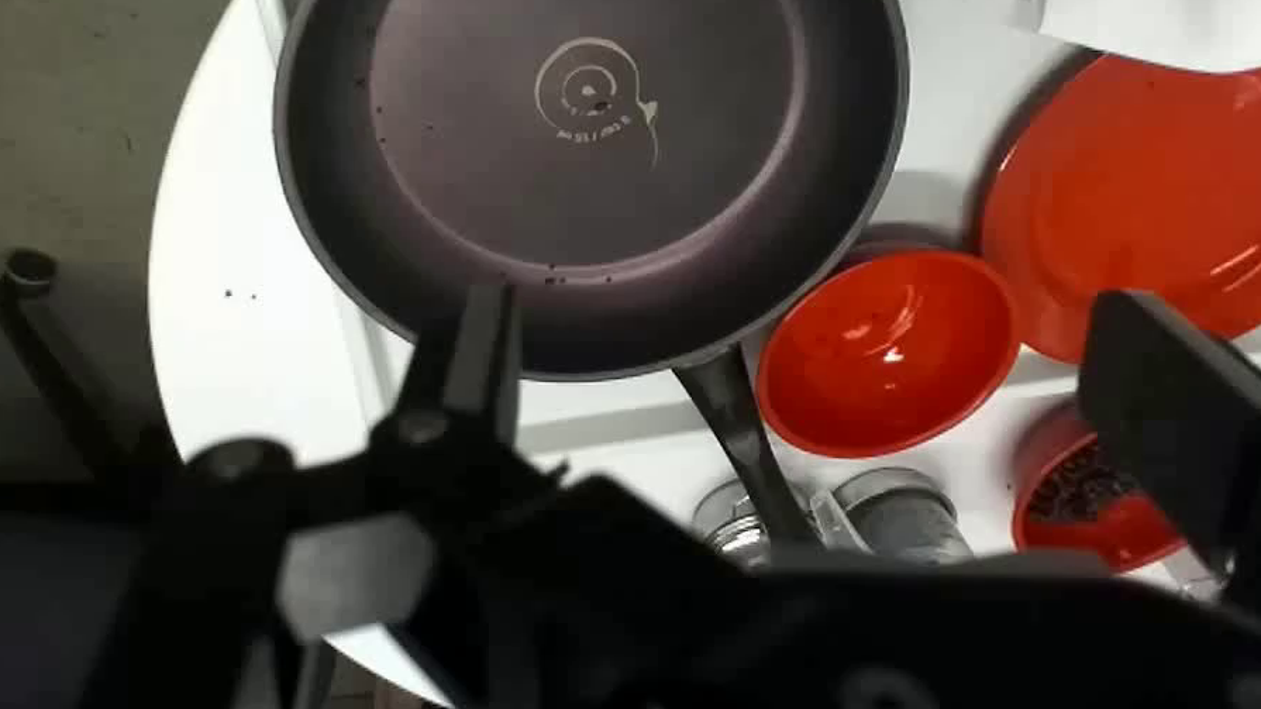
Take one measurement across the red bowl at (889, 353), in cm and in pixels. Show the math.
Real size: about 16.1 cm
Opposite edges: (766, 415), (1007, 294)
Size in the image = sqrt((1007 - 766)^2 + (415 - 294)^2) = 270 px
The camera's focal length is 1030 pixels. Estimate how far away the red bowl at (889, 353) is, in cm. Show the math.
Distance from the camera = focal length * real size / size in the image = 1030 * 16.1 / 270 = 61.4 cm
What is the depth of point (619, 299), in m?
0.614
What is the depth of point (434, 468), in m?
0.106
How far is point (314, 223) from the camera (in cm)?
52.6
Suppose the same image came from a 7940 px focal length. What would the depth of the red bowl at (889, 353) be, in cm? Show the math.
Distance from the camera = focal length * real size / size in the image = 7940 * 16.1 / 270 = 473.5 cm
